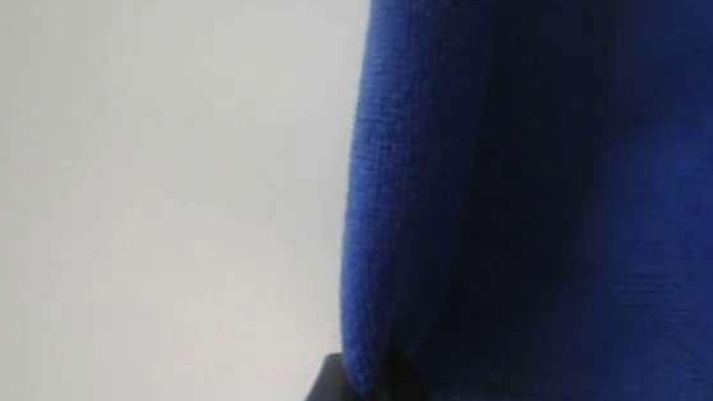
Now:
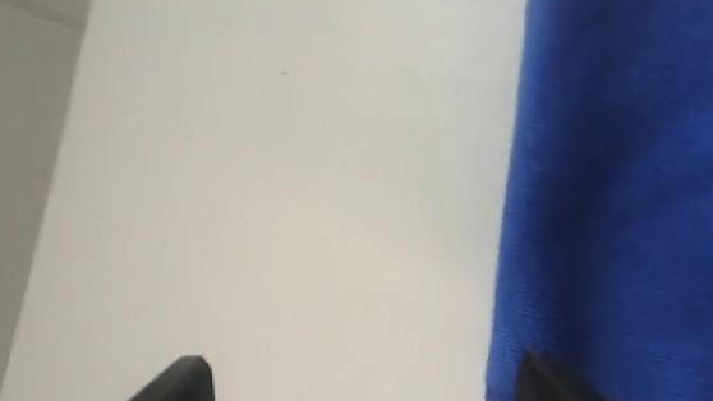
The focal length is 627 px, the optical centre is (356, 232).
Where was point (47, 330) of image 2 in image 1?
out of view
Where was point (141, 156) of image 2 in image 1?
out of view
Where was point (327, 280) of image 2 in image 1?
[143, 238]
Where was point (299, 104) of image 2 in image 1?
[95, 27]
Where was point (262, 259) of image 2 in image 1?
[70, 220]
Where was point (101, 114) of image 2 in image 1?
out of view
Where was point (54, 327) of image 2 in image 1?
out of view
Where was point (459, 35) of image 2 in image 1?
out of view
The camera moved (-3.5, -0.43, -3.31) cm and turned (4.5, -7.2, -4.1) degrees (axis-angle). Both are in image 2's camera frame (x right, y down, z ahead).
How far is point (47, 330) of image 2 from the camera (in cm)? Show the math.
In image 1: out of view, so can't triangulate
Depth ≈ 40.0 cm
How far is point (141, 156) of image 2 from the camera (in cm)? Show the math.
In image 1: out of view, so can't triangulate
Depth ≈ 35.6 cm
